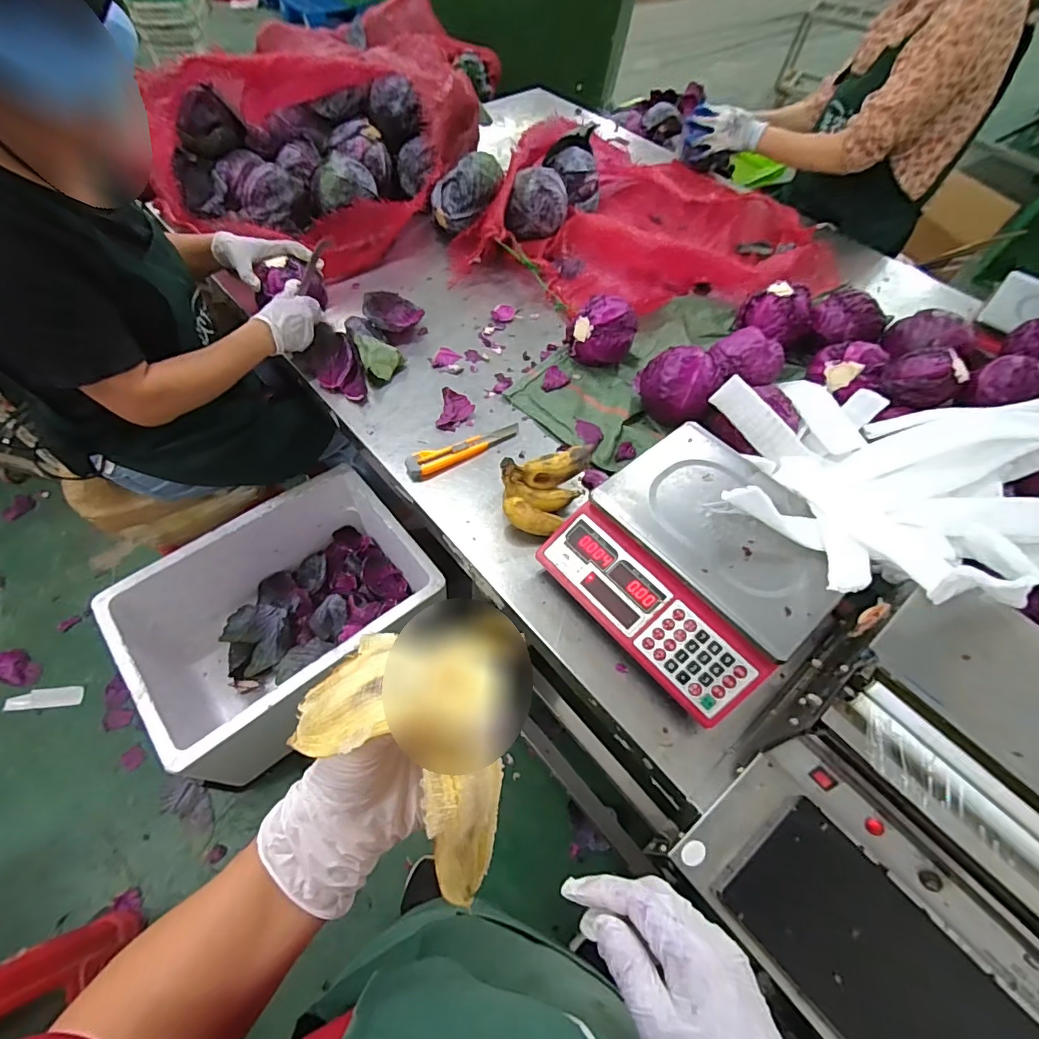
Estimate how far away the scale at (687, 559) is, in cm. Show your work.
Opposite edges: (610, 477), (790, 655)
Physical span ≈ 33.0 cm
Span in the image = √((790 - 610)² + (655 - 477)²) = 253 px
Focal length ≈ 500 px
Depth = focal length · physical span / span in the image = 500 · 33.0 / 253 = 65.2 cm
